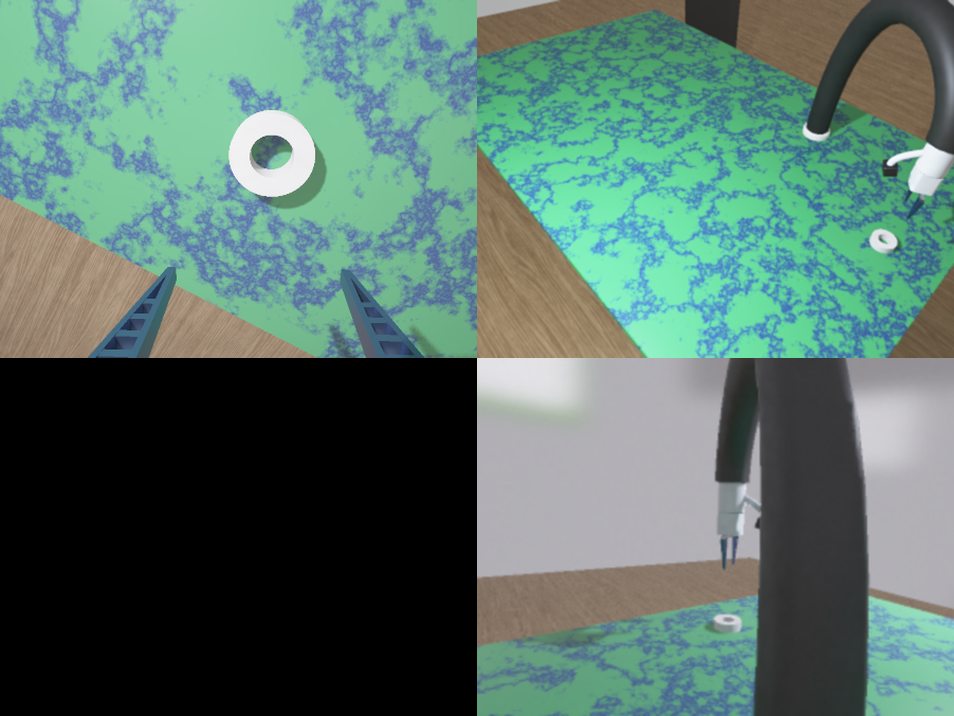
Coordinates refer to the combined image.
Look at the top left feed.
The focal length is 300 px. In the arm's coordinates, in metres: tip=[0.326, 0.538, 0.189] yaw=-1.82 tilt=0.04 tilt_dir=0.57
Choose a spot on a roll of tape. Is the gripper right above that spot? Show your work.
Roll of tape: pixel (278, 176)
Where the gripper would land: (263, 160)
Gap right in the picture ≈ 0.012 m
Gap up in the picture ≈ -0.006 m
Picture right, in the arm's axes = (cos(yaw), sin(yaw)) = (cos(-1.82), sin(-1.82)) = (-0.247, -0.969)
Picture up, in the arm's axes = (-sin(yaw), cos(yaw)) = (0.969, -0.247)
Move = gap right × picture right + gap up × picture up = 0.012 × (-0.247, -0.969) + (-0.006) × (0.969, -0.247) = (-0.009, -0.010) m
Target = tip + move = (0.326, 0.538) + (-0.009, -0.010) = (0.317, 0.528) m
Length of the move = √((-0.009)² + (-0.010)²) = 0.013 m
Lined up (within 0.02 m)? 0.013 < 0.02, so yes
